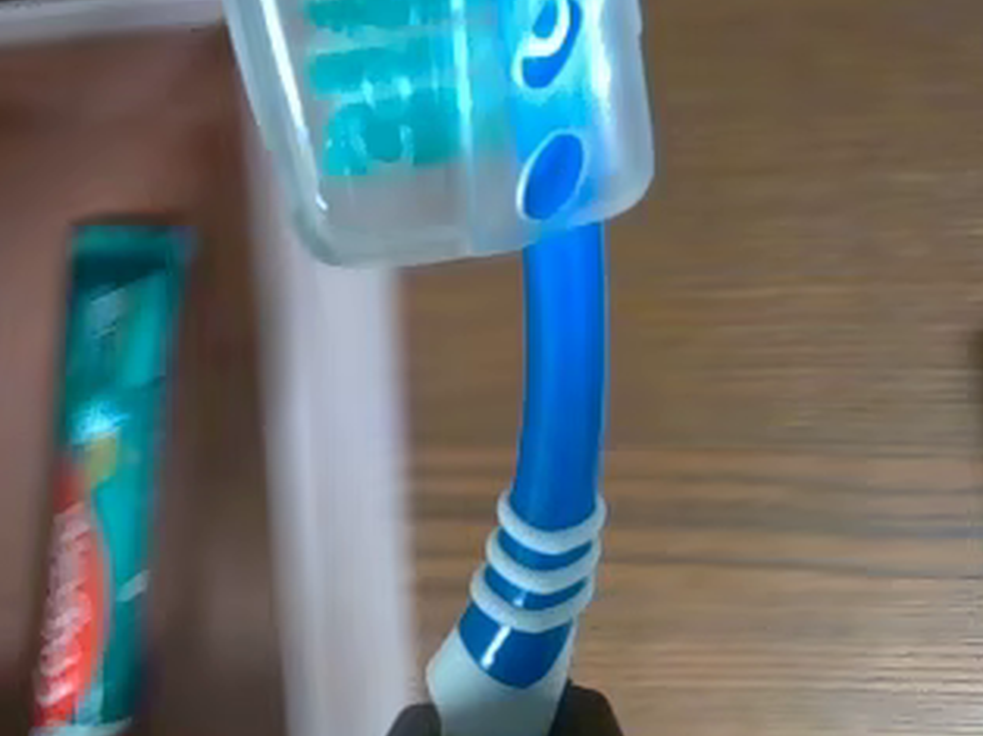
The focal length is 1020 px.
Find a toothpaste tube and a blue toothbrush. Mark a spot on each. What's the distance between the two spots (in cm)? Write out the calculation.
Toothpaste tube: pixel (129, 261), depth ≈ 25.0 cm
Blue toothbrush: pixel (505, 39), depth ≈ 6.3 cm
Offset in the image plane ≈ 8.4 cm
Depth offset = 25.0 - 6.3 = 18.7 cm
Straight-line distance = √(offset in the image plane² + depth offset²) = √(8.4² + 18.7²) = 20.5 cm
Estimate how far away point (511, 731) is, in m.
0.082
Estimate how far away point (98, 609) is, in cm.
24.4
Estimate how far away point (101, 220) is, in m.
0.262
